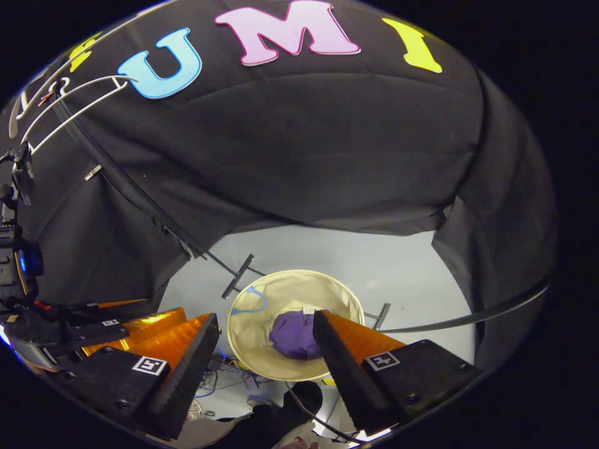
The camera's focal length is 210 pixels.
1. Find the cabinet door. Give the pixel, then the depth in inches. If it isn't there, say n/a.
n/a
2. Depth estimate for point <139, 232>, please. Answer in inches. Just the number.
35.0
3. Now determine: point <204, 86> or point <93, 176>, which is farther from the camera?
point <93, 176>
